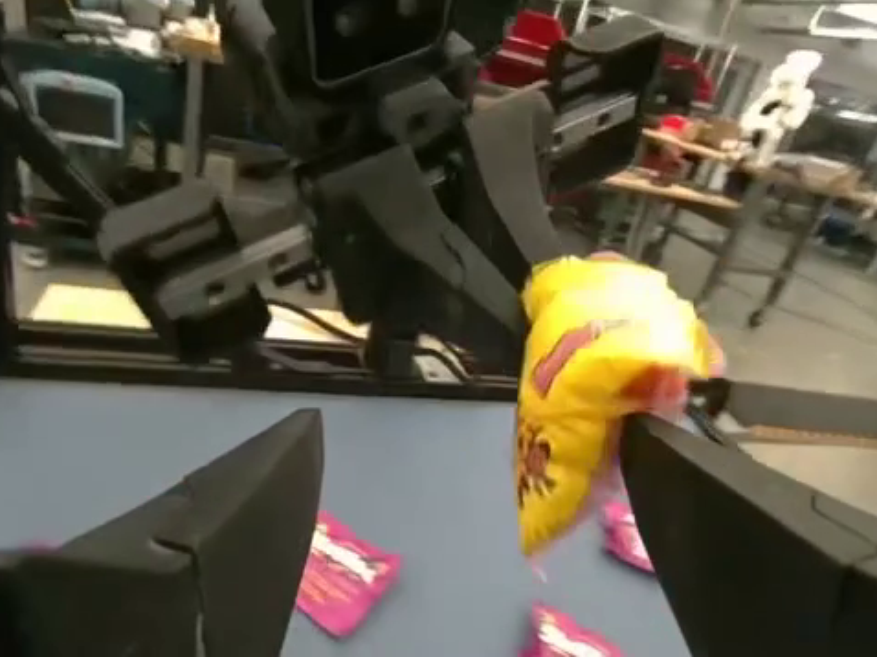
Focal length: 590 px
fingertip-to-magenta packet located at (351,571) distance = 33 centimeters
